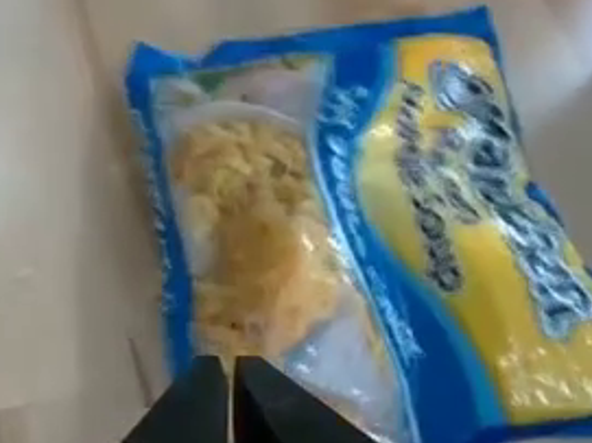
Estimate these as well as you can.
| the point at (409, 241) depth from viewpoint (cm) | 18 |
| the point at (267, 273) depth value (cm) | 17 |
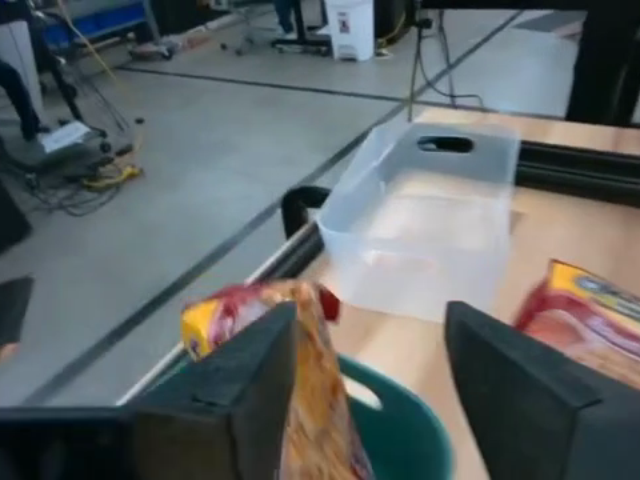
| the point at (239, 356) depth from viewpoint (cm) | 7 |
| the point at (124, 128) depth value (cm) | 318 |
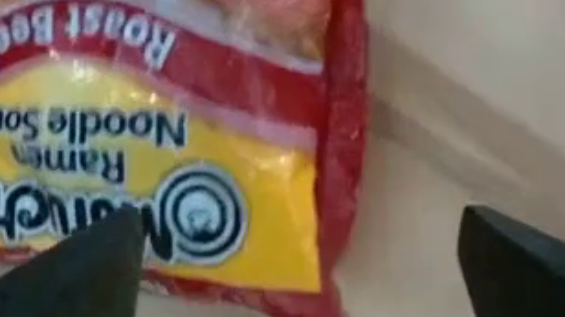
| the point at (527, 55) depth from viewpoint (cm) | 15 |
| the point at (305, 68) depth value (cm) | 14 |
